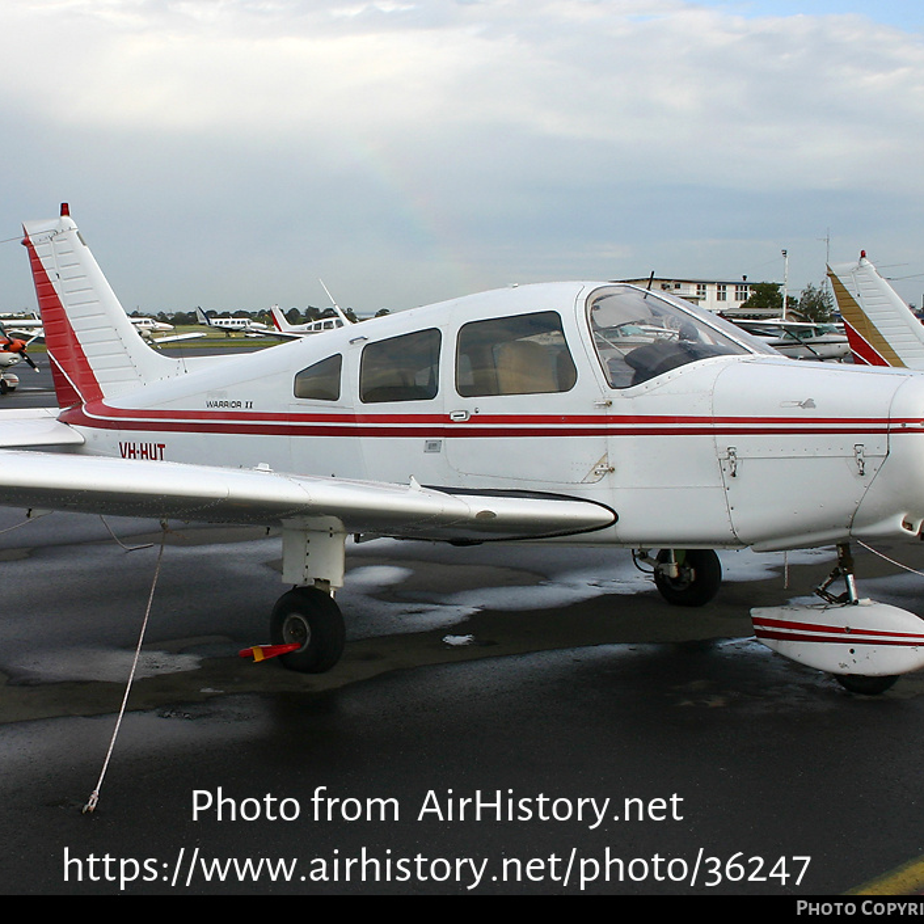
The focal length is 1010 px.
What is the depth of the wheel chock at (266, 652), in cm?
555.9
